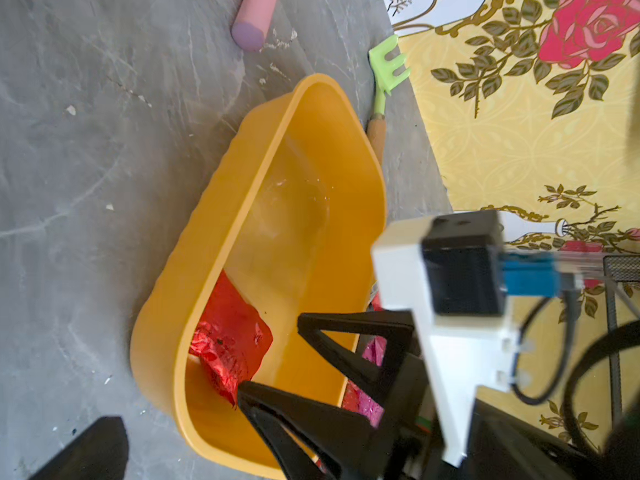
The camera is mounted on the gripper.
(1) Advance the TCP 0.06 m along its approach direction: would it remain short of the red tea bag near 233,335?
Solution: yes
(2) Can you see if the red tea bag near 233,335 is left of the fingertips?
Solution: yes
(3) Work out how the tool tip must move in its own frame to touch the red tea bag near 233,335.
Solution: 0.038 m left, 0.076 m down, 0.122 m forward
